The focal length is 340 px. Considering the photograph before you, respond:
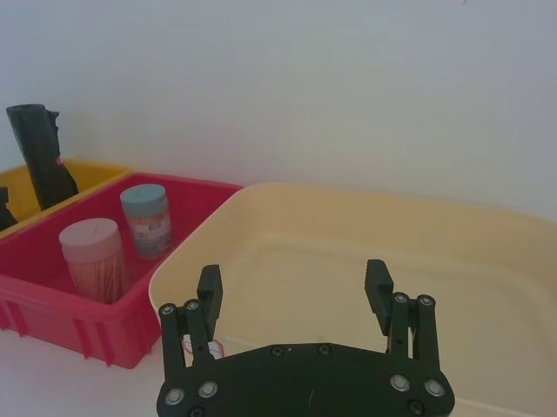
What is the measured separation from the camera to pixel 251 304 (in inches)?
13.46

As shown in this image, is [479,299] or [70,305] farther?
[479,299]

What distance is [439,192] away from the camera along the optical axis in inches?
15.70

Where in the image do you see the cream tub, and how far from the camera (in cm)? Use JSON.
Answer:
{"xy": [486, 260], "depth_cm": 37.1}

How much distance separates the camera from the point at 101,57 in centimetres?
46.8

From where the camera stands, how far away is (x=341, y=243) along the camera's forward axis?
1.371 ft

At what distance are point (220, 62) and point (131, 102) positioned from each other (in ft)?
0.511

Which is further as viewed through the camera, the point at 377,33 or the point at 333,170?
the point at 333,170

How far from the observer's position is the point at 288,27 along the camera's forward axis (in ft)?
1.230

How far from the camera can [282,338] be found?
305 millimetres

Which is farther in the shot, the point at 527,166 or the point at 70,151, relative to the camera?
the point at 70,151

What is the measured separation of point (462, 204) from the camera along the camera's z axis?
360 millimetres

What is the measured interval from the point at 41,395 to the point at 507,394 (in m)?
0.352

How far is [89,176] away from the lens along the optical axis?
0.512 m

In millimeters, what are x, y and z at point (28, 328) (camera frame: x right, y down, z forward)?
(-221, 106, 297)

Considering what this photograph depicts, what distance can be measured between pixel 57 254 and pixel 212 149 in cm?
22.6

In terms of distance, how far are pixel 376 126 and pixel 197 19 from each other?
0.808 feet

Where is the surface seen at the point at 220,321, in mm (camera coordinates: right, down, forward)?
(-56, 108, 322)
